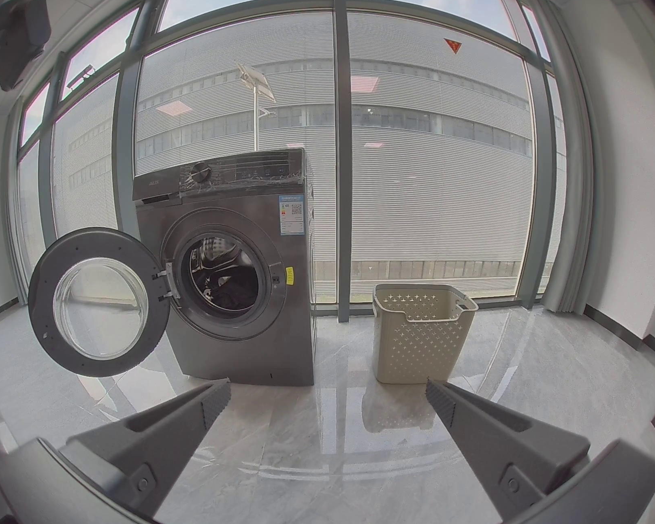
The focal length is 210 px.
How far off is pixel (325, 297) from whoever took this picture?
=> roughly 133.3 cm
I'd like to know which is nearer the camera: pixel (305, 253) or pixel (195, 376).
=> pixel (305, 253)
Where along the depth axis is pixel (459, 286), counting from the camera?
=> roughly 134.8 cm
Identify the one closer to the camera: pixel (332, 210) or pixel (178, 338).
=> pixel (178, 338)
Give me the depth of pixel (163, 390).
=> roughly 64.7 cm
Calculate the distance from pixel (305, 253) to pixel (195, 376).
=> roughly 73.5 cm
